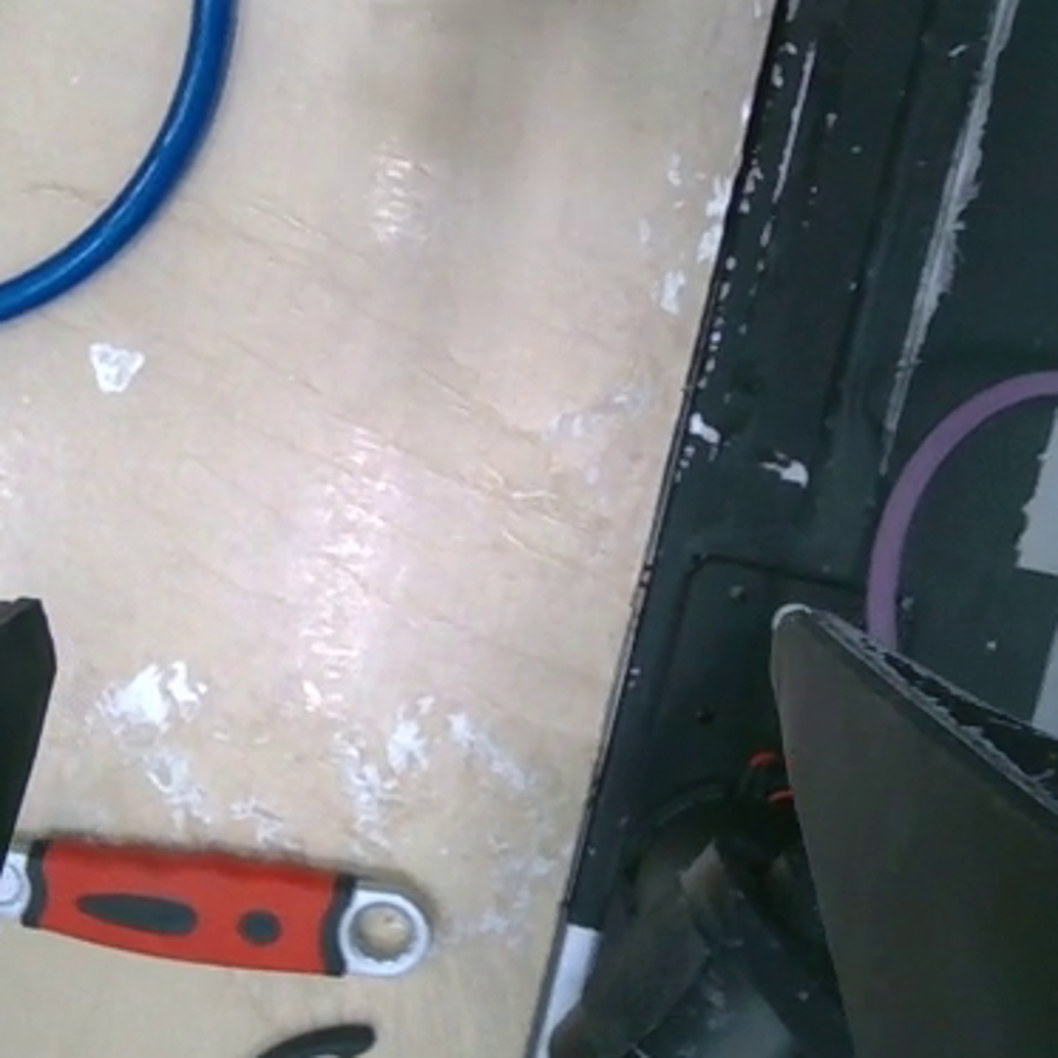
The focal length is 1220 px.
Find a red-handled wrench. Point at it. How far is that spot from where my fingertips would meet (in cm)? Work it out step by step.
Where the fingertips would meet: at (406, 637), depth ≈ 14.8 cm
Red-handled wrench: at (182, 906), depth ≈ 39.3 cm
Ahead = object depth - fingertip depth = 39.3 - 14.8 = 24.5 cm
Right of the fingertips ≈ -8.6 cm
Down from the fingertips ≈ 12.8 cm
Distance = √(ahead² + right² + down²) = √(24.5² + (-8.6)² + 12.8²) = 28.9 cm
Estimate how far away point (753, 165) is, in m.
0.374
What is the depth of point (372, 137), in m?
0.380
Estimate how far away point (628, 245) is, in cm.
38.1
